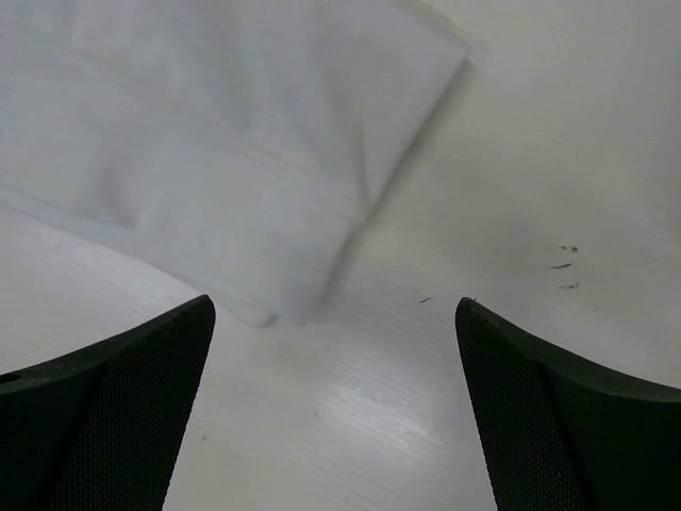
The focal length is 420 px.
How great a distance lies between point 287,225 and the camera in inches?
8.99

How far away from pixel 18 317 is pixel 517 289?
28.7 centimetres

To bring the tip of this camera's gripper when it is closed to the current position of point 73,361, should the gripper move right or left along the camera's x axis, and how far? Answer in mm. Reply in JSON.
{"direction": "left", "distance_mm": 52}

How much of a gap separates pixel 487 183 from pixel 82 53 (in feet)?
0.720

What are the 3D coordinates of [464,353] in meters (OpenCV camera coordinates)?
(0.037, 0.033, 0.137)

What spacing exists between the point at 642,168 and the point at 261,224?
21.1 cm

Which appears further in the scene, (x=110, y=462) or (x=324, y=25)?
(x=324, y=25)

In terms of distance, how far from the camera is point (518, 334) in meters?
0.106

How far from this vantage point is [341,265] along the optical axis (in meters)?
0.235

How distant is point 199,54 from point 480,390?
0.658 feet

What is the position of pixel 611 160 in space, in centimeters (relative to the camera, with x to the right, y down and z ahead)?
(14.3, -5.0, 22.6)

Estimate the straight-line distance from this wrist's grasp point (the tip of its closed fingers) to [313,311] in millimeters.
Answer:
93

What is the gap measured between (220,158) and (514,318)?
188 millimetres

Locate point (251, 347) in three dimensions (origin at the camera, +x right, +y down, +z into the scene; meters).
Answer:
(-0.058, 0.056, 0.244)

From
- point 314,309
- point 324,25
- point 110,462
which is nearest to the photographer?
point 110,462

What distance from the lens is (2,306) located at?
235mm

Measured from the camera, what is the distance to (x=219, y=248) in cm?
23.0

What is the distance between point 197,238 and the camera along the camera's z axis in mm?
228

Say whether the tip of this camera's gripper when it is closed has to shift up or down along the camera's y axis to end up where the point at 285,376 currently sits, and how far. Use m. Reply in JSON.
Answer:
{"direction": "down", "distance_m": 0.055}

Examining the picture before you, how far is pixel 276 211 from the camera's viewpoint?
22.6cm

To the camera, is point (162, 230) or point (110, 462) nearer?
point (110, 462)

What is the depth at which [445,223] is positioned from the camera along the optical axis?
0.231 meters

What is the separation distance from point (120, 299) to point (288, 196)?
0.372 feet

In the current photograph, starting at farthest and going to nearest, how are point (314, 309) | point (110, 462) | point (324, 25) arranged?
point (314, 309) > point (324, 25) > point (110, 462)

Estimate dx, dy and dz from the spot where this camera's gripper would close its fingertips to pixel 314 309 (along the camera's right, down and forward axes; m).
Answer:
(-0.015, 0.013, 0.091)

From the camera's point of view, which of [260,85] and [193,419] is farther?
[193,419]

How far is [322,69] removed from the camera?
0.696ft
